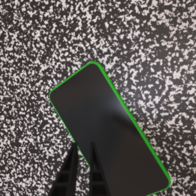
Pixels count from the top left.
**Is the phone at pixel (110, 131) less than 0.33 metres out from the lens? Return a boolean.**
true

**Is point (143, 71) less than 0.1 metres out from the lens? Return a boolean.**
false

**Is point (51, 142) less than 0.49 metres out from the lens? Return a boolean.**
true

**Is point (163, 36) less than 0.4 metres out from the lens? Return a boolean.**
true

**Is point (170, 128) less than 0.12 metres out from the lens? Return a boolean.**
false

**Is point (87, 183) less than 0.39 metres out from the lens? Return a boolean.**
true

